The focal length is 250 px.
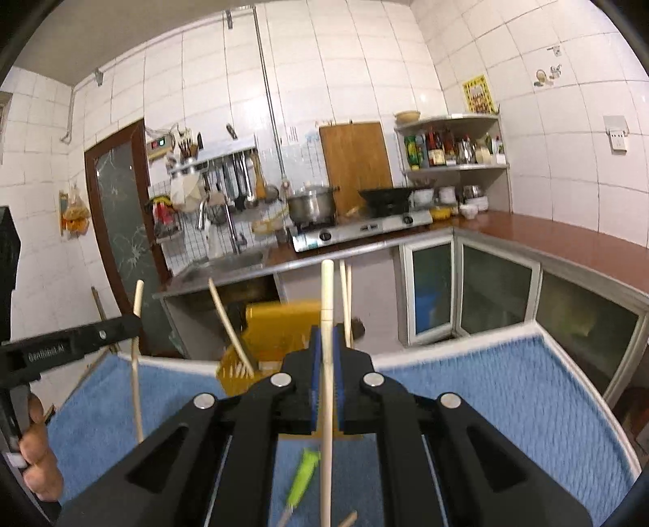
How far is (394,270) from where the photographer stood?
1.219 metres

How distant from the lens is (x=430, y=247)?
3.774 ft

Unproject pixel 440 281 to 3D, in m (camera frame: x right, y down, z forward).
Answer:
(0.608, 0.077, 1.222)

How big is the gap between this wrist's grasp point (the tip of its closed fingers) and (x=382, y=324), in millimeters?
1249

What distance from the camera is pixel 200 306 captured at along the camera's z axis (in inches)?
44.04

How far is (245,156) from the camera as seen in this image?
1363 millimetres

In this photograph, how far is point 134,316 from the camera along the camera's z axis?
150 millimetres

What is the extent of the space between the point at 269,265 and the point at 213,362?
2.557 ft

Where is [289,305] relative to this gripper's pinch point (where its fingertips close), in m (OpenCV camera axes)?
(-0.044, 0.010, 0.166)

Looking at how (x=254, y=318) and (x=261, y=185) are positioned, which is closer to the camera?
(x=254, y=318)

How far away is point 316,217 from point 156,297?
88.1 centimetres

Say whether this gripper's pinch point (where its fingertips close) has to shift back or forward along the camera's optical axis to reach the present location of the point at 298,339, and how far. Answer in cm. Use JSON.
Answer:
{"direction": "forward", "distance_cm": 17.1}

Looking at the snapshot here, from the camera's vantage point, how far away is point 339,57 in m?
1.310

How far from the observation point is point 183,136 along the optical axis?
126.4 centimetres

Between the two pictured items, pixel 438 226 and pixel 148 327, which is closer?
pixel 438 226

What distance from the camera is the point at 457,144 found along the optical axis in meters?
1.264

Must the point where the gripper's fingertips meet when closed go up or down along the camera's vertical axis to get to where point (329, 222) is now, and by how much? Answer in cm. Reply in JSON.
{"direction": "up", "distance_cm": 25.7}

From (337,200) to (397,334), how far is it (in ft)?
2.962

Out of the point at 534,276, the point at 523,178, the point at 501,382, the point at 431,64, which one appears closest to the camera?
the point at 501,382

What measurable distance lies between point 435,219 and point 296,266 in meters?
0.844

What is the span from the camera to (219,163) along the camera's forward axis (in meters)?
1.344

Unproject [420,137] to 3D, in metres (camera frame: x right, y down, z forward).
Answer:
(0.636, -0.860, 1.416)

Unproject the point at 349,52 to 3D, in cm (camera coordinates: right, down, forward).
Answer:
(17.2, -155.2, 130.4)

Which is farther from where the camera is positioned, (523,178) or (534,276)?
(523,178)

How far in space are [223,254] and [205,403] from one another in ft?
5.156

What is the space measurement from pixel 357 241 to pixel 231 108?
1.198m

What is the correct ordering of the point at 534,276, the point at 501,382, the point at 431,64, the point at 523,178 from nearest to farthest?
1. the point at 501,382
2. the point at 534,276
3. the point at 523,178
4. the point at 431,64
